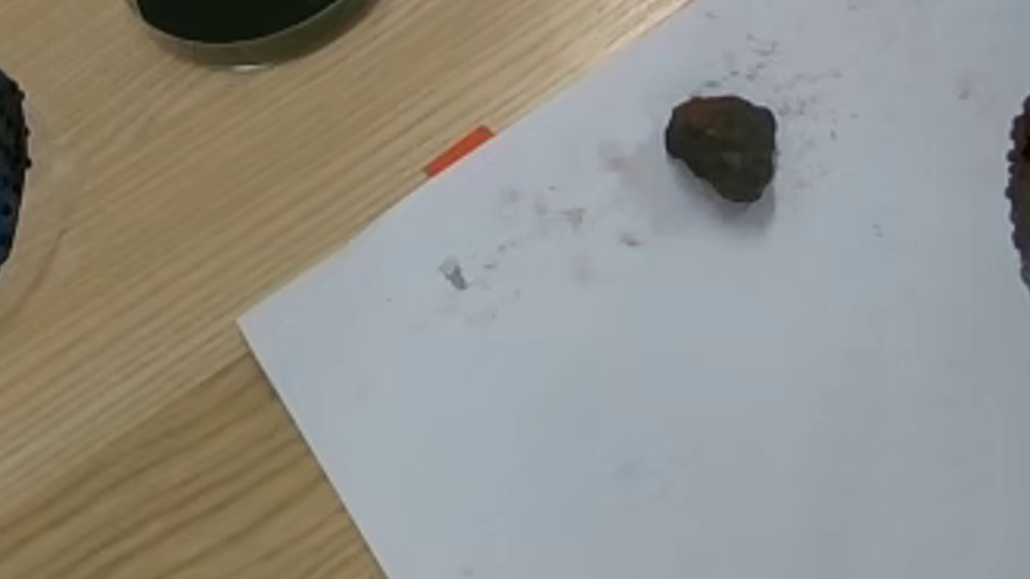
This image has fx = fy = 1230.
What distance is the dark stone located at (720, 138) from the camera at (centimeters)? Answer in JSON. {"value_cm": 28.0}
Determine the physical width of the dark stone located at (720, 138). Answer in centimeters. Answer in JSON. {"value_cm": 2.4}
